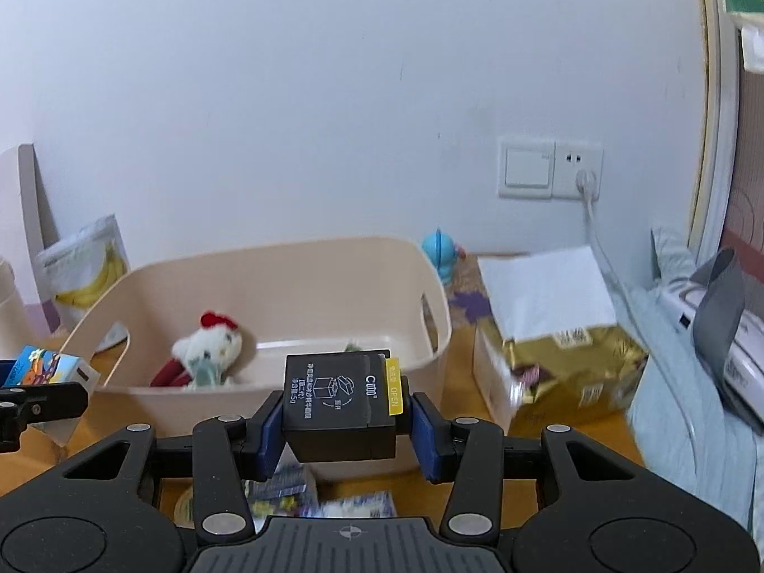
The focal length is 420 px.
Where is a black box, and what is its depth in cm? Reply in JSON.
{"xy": [338, 405], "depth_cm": 12.1}
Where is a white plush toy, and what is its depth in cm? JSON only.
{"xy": [202, 349], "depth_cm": 38.2}
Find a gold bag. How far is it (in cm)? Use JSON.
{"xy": [560, 365], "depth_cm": 28.4}
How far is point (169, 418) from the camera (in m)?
0.236
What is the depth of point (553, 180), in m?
0.542
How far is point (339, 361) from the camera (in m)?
0.133
